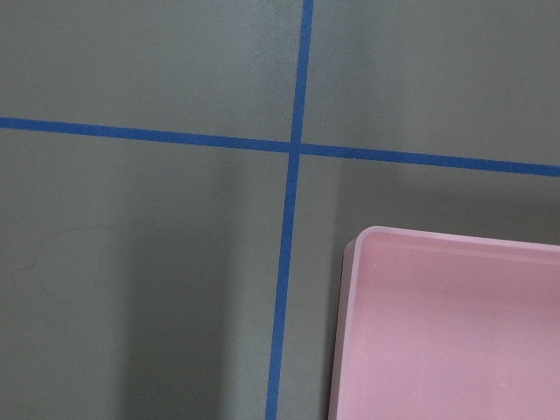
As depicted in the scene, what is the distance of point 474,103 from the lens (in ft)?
1.25

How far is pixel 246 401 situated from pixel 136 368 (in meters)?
0.10

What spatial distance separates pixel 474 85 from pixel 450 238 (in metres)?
0.19

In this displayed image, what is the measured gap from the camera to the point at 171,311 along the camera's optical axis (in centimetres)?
36.8

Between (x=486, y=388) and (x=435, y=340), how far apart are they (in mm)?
62

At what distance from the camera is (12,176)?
14.80 inches

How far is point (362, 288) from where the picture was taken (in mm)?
367

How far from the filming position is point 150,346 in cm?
36.6

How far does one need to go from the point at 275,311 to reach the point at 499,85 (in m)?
0.30

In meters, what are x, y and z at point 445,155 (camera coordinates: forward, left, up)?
(0.378, -0.154, 0.050)

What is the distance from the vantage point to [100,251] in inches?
14.64

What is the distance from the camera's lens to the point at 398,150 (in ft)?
1.24

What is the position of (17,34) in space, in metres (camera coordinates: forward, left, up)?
(0.384, 0.251, 0.166)

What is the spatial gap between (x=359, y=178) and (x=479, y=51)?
0.17 m

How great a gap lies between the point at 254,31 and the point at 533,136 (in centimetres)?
28.1

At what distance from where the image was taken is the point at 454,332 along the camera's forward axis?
366 millimetres

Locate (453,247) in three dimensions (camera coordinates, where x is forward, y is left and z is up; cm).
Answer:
(36.6, -15.6, -3.5)

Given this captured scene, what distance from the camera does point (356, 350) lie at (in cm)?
36.4
